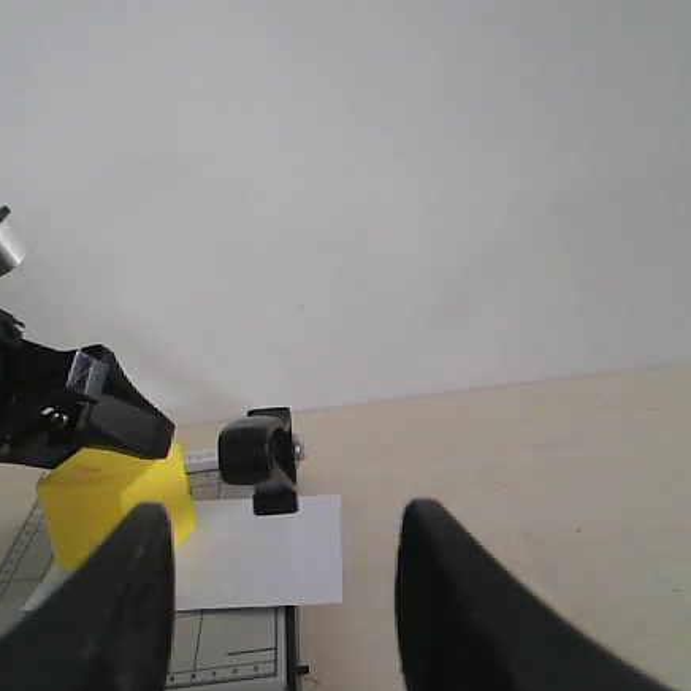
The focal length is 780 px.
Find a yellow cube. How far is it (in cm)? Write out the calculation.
Location: (95, 487)
Edge pixels: (45, 518), (187, 484)
Size in the image = sqrt((187 - 45)^2 + (518 - 484)^2) = 146 px
Physical size ≈ 8.3 cm
Depth = focal length * physical size / size in the image = 780 * 8.3 / 146 = 44.3 cm
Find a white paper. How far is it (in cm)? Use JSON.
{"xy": [240, 561], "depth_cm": 45.8}
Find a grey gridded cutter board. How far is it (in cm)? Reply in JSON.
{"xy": [225, 690], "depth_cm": 36.9}
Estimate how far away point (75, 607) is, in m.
0.085
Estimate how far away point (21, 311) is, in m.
0.673
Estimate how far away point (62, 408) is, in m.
0.374
